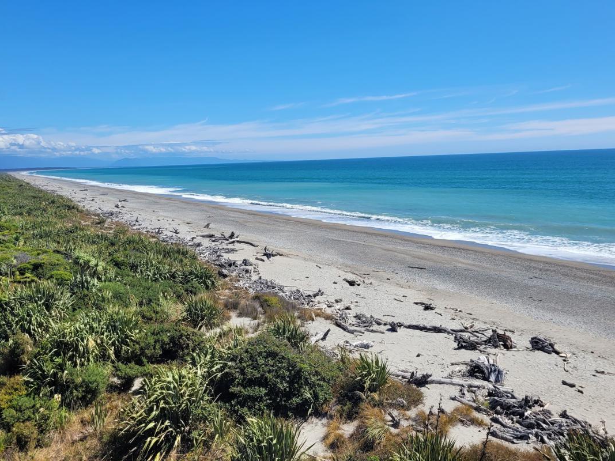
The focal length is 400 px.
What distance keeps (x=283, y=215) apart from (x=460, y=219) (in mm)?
14854

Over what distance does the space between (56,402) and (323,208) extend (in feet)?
119

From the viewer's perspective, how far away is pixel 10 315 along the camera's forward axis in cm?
792

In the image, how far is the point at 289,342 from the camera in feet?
26.7

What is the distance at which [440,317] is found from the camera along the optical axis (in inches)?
455

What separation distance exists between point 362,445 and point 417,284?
33.3 feet

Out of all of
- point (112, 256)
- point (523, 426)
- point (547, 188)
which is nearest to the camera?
point (523, 426)

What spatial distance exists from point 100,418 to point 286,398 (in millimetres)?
2842

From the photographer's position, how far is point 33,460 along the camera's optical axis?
5.19 meters

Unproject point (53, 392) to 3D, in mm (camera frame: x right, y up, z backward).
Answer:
(-4090, -2611, -6311)

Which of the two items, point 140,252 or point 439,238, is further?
point 439,238

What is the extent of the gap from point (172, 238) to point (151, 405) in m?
16.3

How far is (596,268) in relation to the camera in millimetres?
17476

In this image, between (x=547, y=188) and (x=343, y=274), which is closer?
(x=343, y=274)

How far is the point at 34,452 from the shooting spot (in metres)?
5.32

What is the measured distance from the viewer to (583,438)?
5150mm

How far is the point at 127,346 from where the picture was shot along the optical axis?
766 cm

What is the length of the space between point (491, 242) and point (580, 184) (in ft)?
146

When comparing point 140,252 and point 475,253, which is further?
point 475,253

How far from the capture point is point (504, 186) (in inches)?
2326

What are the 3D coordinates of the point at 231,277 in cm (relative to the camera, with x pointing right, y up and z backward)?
(-271, -167, -1406)

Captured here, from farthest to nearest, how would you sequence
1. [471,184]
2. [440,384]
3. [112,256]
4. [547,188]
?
1. [471,184]
2. [547,188]
3. [112,256]
4. [440,384]

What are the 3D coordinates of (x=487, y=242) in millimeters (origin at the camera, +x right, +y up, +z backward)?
(10570, -734, -23576)
